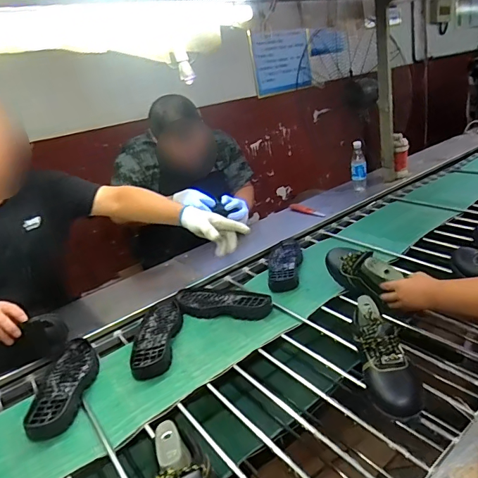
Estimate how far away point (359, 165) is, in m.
1.714
